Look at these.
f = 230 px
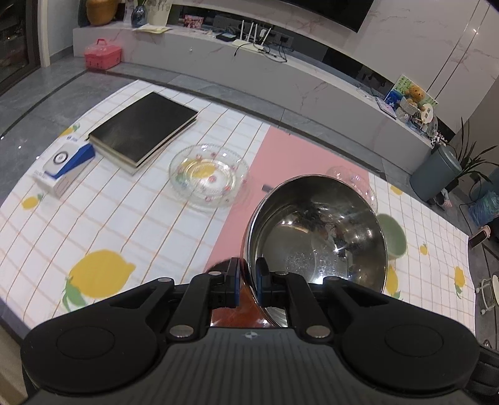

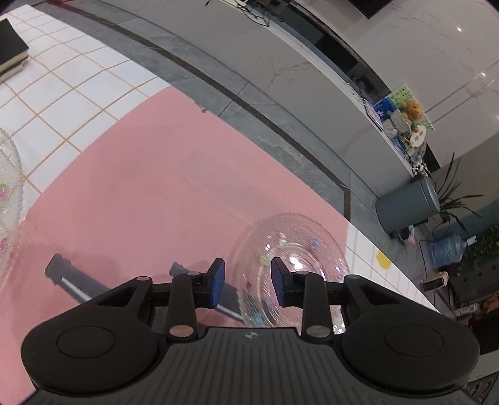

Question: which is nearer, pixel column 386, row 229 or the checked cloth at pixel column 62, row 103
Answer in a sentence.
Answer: Comparing how far pixel column 386, row 229 and the checked cloth at pixel column 62, row 103 are from the camera, the nearer is the checked cloth at pixel column 62, row 103.

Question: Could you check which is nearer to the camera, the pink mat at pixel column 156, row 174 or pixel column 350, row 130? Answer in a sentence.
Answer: From the camera's viewpoint, the closer of the pink mat at pixel column 156, row 174 and pixel column 350, row 130 is the pink mat at pixel column 156, row 174.

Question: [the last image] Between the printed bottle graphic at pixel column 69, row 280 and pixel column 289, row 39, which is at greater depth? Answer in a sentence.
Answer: Of the two, the printed bottle graphic at pixel column 69, row 280 and pixel column 289, row 39, the farther is pixel column 289, row 39.

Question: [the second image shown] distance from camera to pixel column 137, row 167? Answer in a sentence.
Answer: The camera is separated from pixel column 137, row 167 by 168 mm.

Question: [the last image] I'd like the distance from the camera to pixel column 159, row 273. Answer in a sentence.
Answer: Measured from the camera, pixel column 159, row 273 is 147 mm away.

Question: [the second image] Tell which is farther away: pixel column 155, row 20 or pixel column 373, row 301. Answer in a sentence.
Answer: Seen from the camera, of pixel column 155, row 20 and pixel column 373, row 301 the further one is pixel column 155, row 20.

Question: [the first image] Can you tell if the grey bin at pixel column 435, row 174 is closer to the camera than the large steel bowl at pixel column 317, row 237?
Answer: No

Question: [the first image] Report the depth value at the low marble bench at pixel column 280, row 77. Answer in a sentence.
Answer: The low marble bench at pixel column 280, row 77 has a depth from the camera of 1265 mm.

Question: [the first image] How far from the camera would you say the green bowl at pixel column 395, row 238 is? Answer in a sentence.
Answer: The green bowl at pixel column 395, row 238 sits 405 mm from the camera.

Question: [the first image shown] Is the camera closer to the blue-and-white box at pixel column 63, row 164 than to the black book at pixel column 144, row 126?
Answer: Yes

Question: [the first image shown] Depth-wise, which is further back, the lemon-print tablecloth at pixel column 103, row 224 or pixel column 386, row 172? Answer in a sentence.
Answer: From the camera's viewpoint, the farther of the lemon-print tablecloth at pixel column 103, row 224 and pixel column 386, row 172 is pixel column 386, row 172.

